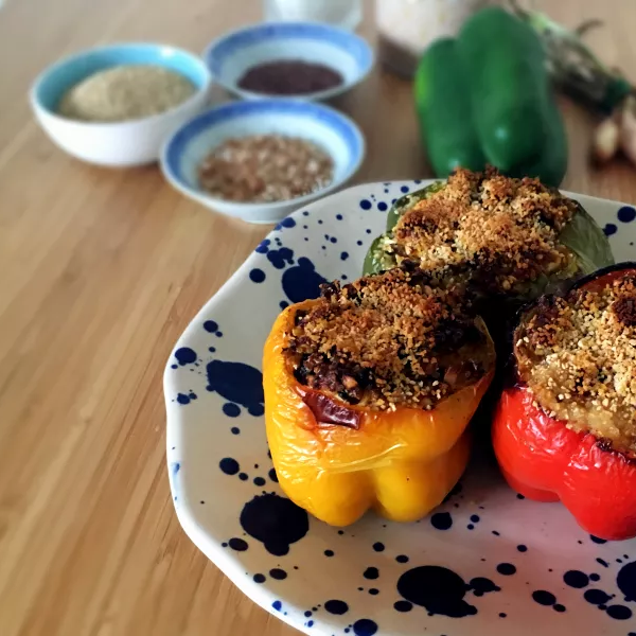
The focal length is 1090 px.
Along its longest axis, how long is the small white bowl at (260, 123)? I need it in metres.
Roughly 0.112 m

Compared to 0.1 m, is the yellow bell pepper at (365, 451) wider?
No

What's the spatial distance between the stuffed yellow bell pepper at (375, 395) and the red bell pepper at (596, 461)? I need it in metres.
Roughly 0.078 m

I'm curious how wide the stuffed yellow bell pepper at (375, 395) is. I need it in metres.
Roughly 0.078 m

